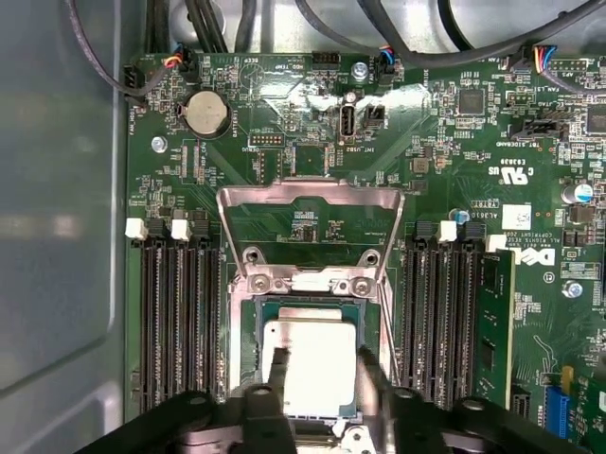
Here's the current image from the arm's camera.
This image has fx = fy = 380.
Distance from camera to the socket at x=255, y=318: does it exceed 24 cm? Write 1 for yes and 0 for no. 0
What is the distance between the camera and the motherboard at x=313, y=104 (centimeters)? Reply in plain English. The motherboard at x=313, y=104 has a depth from the camera of 17.8 cm.
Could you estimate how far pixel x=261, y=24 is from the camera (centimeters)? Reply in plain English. From where the picture was taken, pixel x=261, y=24 is about 19.4 cm away.
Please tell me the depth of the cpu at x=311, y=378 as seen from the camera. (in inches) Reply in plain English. Measured from the camera, the cpu at x=311, y=378 is 6.8 in away.
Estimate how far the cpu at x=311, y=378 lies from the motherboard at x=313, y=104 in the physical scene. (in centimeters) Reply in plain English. Between the motherboard at x=313, y=104 and the cpu at x=311, y=378, the distance is 12.9 cm.
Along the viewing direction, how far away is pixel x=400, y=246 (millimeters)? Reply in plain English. The distance between the lens and pixel x=400, y=246 is 176 mm.
